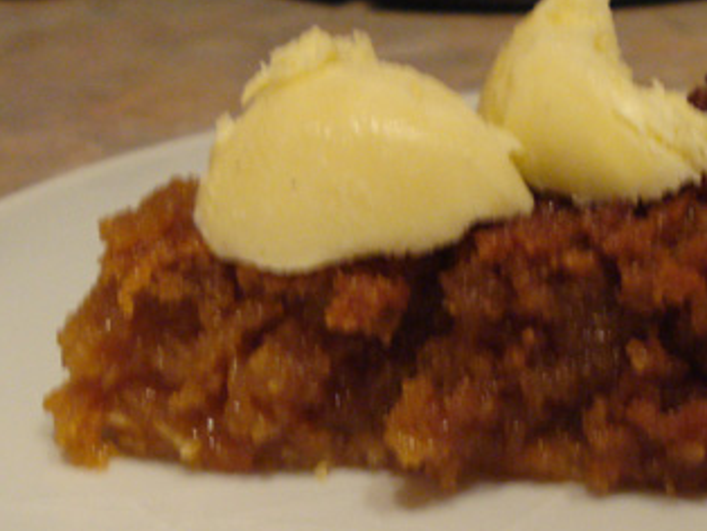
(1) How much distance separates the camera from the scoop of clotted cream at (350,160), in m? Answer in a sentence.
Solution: Relative to the camera, the scoop of clotted cream at (350,160) sits at a depth of 0.267 m.
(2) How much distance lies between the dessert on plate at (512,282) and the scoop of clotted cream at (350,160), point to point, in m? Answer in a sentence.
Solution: The Euclidean distance from the dessert on plate at (512,282) to the scoop of clotted cream at (350,160) measures 0.028 m.
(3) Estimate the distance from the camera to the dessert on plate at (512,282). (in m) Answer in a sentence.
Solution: Relative to the camera, the dessert on plate at (512,282) sits at a depth of 0.268 m.
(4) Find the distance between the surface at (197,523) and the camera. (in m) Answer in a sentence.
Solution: From the lens, the surface at (197,523) is about 0.260 m away.
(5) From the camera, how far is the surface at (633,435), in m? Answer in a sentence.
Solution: The surface at (633,435) sits 0.266 m from the camera.
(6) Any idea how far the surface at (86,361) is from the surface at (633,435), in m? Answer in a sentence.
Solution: From the surface at (86,361) to the surface at (633,435) it is 0.079 m.
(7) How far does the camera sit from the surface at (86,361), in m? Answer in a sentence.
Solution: The range from the camera to the surface at (86,361) is 0.277 m.
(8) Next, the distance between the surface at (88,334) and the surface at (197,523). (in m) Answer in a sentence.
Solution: Going straight from the surface at (88,334) to the surface at (197,523) covers 0.037 m.
